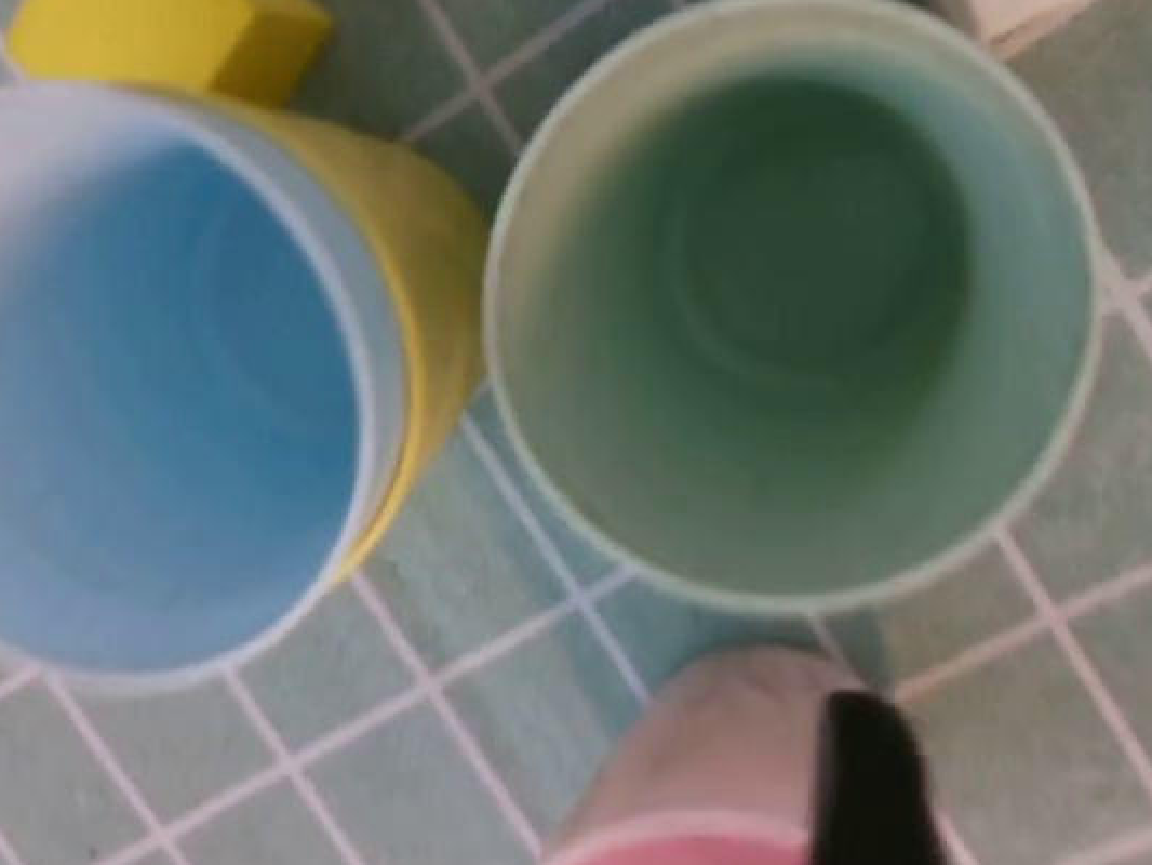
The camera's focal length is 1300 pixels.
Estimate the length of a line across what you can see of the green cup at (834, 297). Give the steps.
Real span: about 8.2 cm
Edge pixels: (485, 308), (1094, 290)
Span in the image = sqrt((1094 - 485)^2 + (308 - 290)^2) = 609 px
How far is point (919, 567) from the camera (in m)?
0.178
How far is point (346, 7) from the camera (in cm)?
26.4
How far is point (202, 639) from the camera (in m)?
0.181
